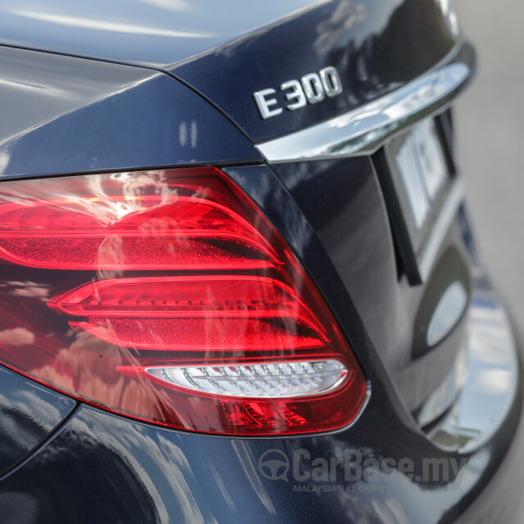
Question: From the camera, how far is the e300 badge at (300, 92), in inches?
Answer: 38.0

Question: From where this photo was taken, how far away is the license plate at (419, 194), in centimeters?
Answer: 119.6

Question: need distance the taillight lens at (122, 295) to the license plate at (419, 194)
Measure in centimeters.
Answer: 42.4

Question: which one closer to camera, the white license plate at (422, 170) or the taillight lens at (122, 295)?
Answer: taillight lens

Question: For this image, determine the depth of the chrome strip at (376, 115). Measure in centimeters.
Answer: 101.2

